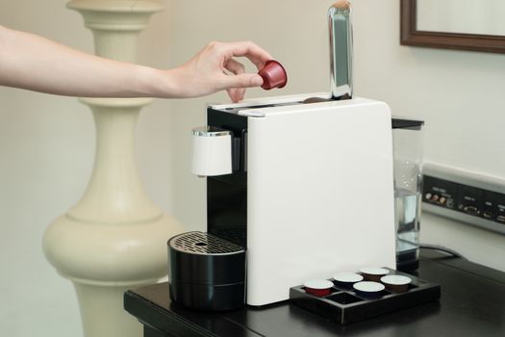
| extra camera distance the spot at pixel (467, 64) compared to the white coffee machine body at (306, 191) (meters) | 0.3 |
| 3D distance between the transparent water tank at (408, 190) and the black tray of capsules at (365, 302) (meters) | 0.3 |
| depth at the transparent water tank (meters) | 1.8 |
